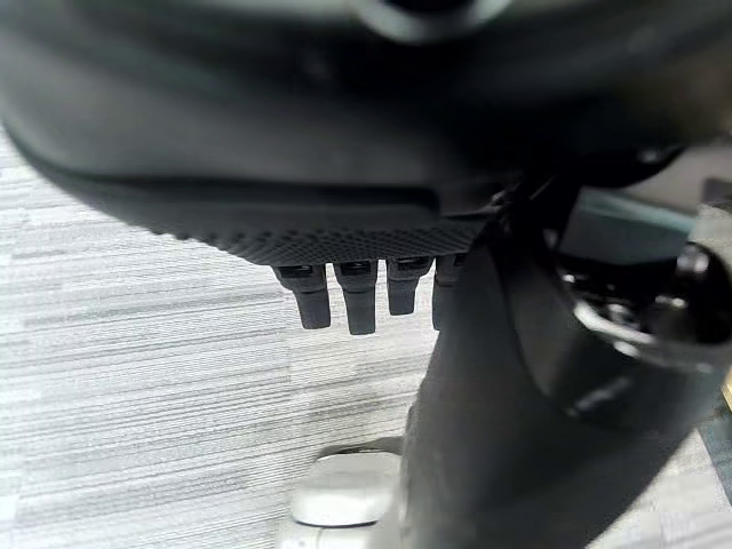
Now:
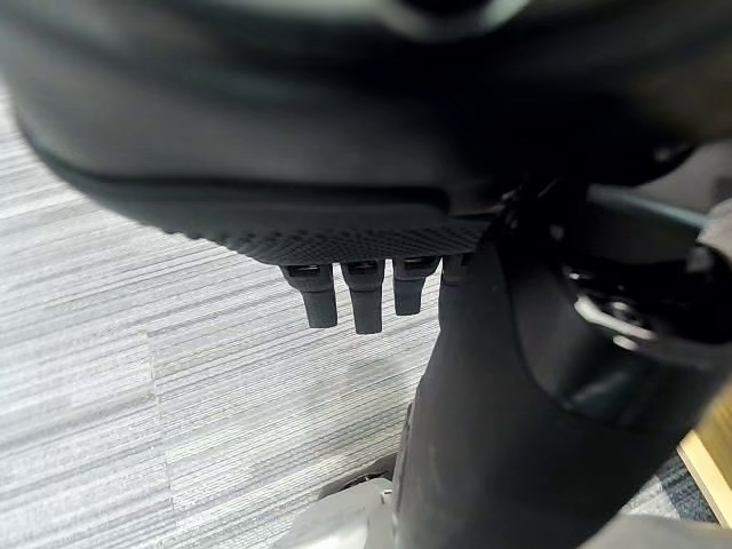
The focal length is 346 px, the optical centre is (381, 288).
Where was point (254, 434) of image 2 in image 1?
[358, 342]
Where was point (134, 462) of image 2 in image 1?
[257, 343]
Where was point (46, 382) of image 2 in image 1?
[193, 263]
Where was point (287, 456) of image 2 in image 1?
[383, 367]
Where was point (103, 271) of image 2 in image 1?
hidden
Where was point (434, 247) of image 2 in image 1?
on the gripper
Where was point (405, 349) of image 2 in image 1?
hidden
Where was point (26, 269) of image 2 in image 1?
hidden
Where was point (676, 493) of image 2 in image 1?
[722, 474]
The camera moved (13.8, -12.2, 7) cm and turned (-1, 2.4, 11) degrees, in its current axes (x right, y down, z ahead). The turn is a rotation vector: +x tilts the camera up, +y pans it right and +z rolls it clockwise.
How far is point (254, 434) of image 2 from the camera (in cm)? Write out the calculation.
Match in image 1: (358, 342)
Lens distortion: small
Without the rotation = (358, 342) rotated by (1, -2.4, -11) degrees = (354, 341)
Disparity in x = 354 - 254 = 100 px
Pixels from centre = 354 - 381 = -27 px
Depth = (focal length · move right - pixels from centre · move ahead) / disparity = (346 · 13.8 - (-27) · 7) / 100 = (4774.8 - (-189)) / 100 = 4963.8 / 100 = 49.6 cm
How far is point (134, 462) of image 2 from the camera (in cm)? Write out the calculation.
Match in image 1: (257, 343)
Lens distortion: small
Without the rotation = (257, 343) rotated by (1, -2.4, -11) degrees = (253, 362)
Disparity in x = 253 - 134 = 119 px
Pixels from centre = 253 - 381 = -128 px
Depth = (focal length · move right - pixels from centre · move ahead) / disparity = (346 · 13.8 - (-128) · 7) / 119 = (4774.8 - (-896)) / 119 = 5670.8 / 119 = 47.7 cm
